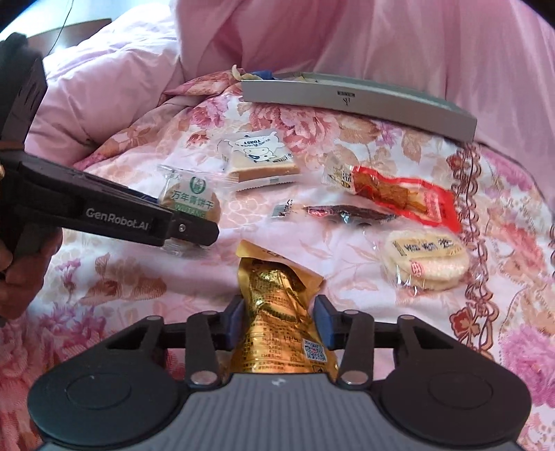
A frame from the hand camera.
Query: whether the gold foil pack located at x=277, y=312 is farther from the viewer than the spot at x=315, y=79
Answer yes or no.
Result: No.
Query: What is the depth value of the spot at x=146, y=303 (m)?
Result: 0.148 m.
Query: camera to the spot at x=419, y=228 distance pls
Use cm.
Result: 22.0 cm.
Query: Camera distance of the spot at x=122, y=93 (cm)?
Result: 33.8 cm.
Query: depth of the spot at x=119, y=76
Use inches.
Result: 12.5 in.
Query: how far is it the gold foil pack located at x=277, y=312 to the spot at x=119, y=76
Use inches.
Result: 18.7 in.
